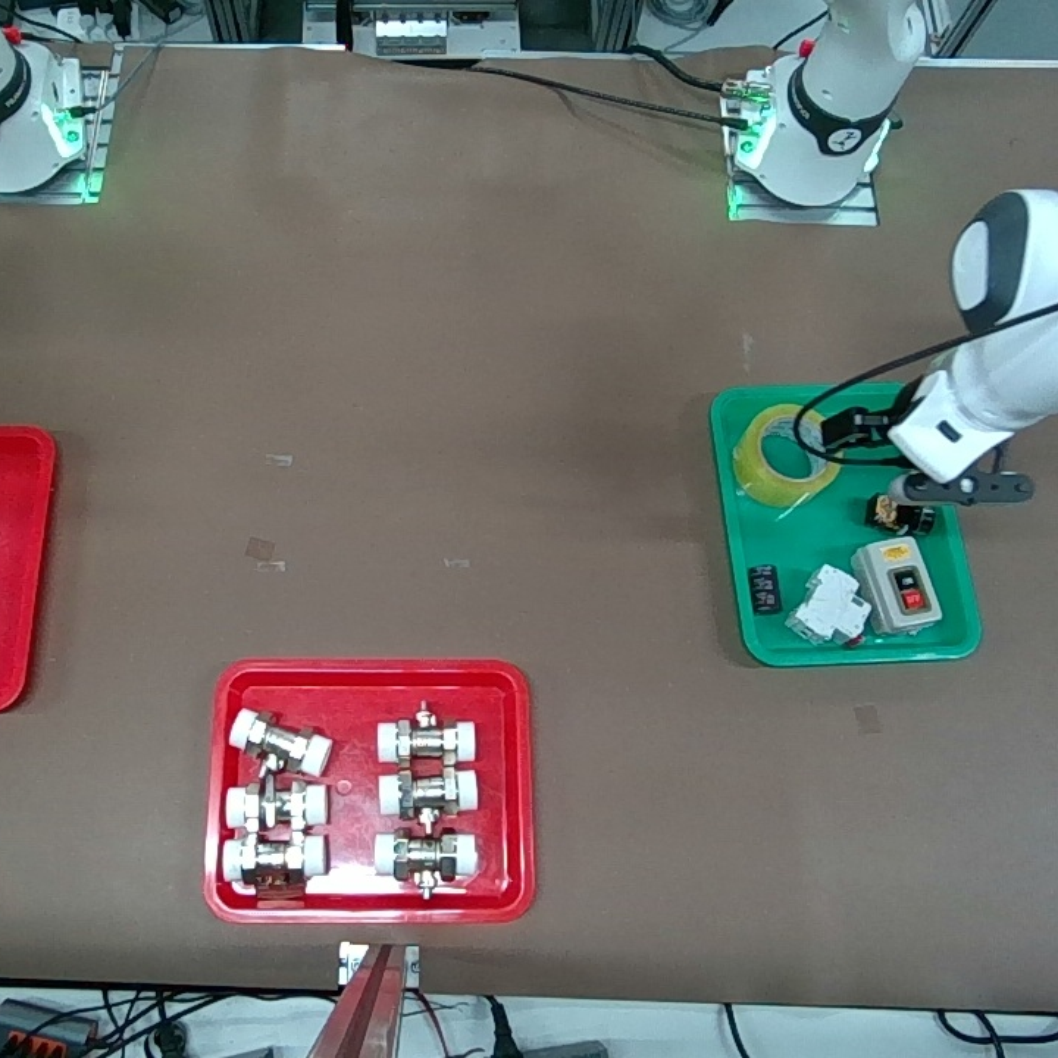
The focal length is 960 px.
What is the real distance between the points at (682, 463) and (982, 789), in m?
0.473
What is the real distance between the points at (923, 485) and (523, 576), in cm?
42.2
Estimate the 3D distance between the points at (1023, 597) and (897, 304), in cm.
39.0
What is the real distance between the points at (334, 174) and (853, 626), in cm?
84.9
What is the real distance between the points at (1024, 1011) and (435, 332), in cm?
96.1
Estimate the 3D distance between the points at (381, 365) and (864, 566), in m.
0.606
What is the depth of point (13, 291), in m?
1.227
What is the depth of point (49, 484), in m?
1.124
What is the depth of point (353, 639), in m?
1.078
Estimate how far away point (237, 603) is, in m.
1.094
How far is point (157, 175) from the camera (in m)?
1.283
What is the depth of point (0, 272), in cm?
123.5
